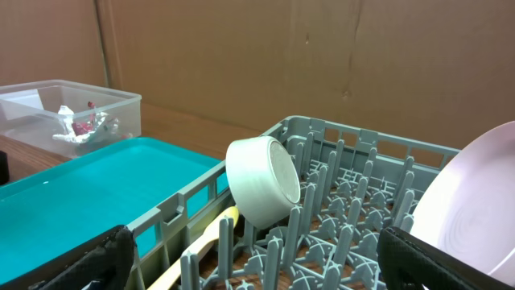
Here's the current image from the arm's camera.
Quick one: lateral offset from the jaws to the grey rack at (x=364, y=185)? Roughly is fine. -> 0.16 meters to the right.
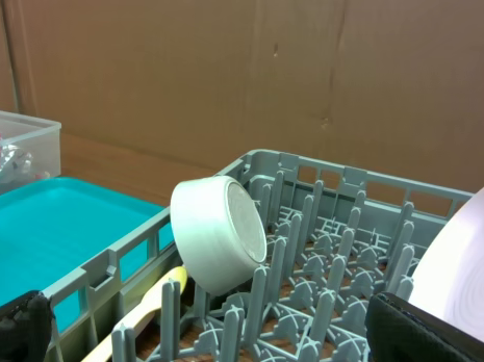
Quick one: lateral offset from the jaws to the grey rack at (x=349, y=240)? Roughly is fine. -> 0.16 meters to the right.
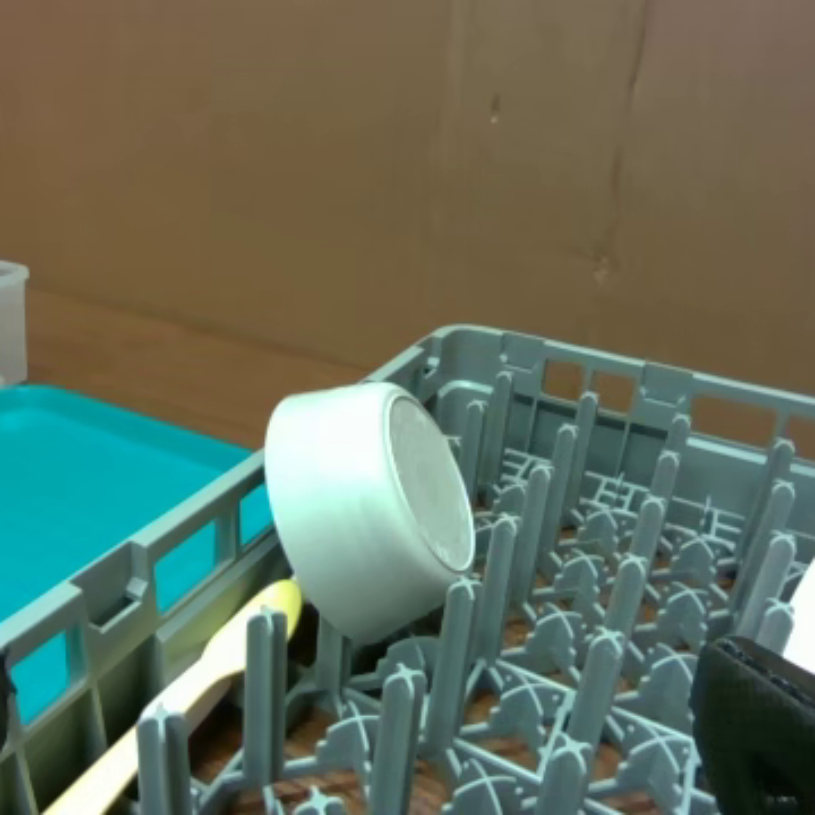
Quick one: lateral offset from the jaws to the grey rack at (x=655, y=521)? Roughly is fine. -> 0.16 meters to the right.
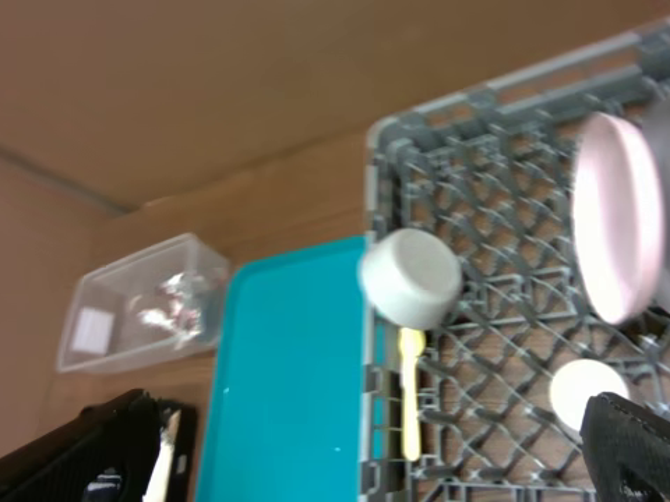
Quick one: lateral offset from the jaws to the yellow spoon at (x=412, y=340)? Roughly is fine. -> 0.05 meters to the right.
